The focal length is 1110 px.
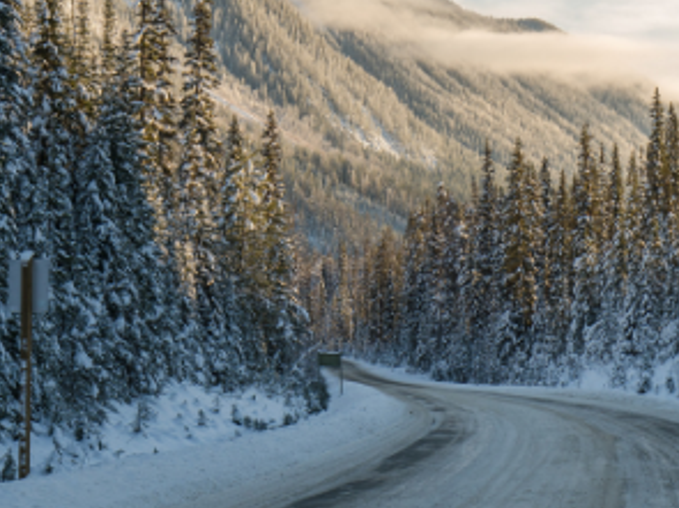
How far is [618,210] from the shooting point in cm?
7370

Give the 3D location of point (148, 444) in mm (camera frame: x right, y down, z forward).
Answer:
(-3514, 3525, 21485)

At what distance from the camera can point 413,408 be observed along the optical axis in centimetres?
3576

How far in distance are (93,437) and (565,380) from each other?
5112 cm

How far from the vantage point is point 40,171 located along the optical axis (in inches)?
1001

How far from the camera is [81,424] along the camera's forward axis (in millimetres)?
20324

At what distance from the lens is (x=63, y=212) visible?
27.0 metres

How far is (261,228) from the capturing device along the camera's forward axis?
56.8 meters

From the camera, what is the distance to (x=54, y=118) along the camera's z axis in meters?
30.9

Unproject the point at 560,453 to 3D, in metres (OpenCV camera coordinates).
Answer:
(3.85, 3.43, 19.21)

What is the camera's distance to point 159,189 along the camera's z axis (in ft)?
127

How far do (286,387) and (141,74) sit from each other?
11747 millimetres

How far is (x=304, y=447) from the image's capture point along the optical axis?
2152 centimetres

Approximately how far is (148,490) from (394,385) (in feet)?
153

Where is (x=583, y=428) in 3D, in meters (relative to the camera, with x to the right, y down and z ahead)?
(5.49, 3.87, 24.75)

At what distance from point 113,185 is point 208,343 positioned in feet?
39.1
